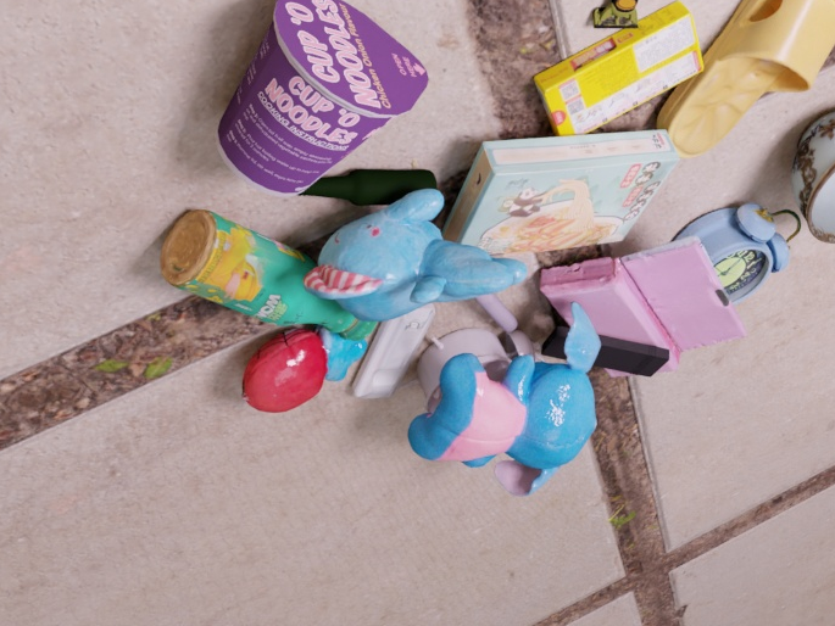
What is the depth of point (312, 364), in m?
1.04
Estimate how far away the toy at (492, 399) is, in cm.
114.5
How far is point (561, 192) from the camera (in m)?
1.03
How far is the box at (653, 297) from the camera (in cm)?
122.1
